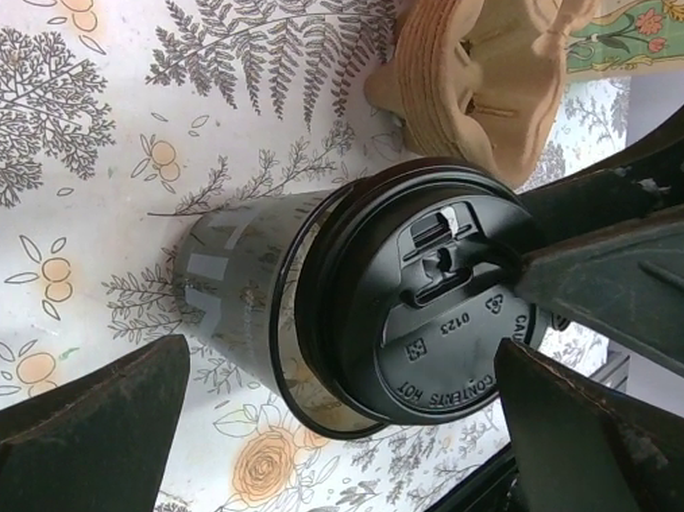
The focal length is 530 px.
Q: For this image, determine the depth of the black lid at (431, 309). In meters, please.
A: Approximately 0.152 meters.
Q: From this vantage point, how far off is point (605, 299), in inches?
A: Approximately 6.0 inches.
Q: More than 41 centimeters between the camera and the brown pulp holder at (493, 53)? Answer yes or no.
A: No.
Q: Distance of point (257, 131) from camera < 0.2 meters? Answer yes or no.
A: No.
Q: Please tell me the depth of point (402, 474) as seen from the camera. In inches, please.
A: Approximately 14.1 inches.
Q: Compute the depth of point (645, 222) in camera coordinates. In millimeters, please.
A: Approximately 149 millimeters.
